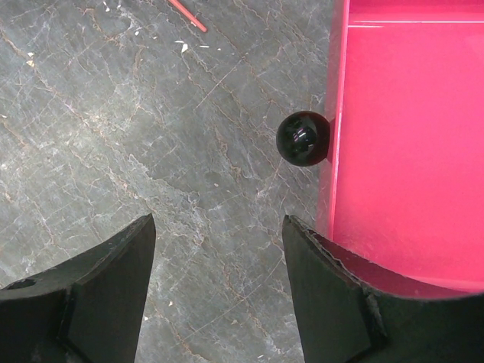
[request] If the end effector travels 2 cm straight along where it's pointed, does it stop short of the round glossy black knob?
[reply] Yes
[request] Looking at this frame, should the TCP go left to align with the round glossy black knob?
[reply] No
